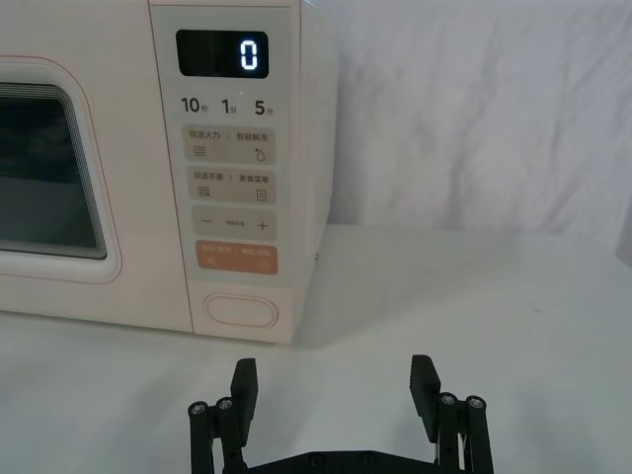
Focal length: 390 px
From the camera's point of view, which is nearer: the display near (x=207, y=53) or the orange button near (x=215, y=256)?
Measured from the camera, the closer of the display near (x=207, y=53) and the orange button near (x=215, y=256) is the display.
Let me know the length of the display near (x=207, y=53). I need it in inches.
Along its longest axis, the display near (x=207, y=53) measures 2 inches.
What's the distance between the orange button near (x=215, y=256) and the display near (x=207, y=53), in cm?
The 3D distance between the orange button near (x=215, y=256) and the display near (x=207, y=53) comes to 13 centimetres.
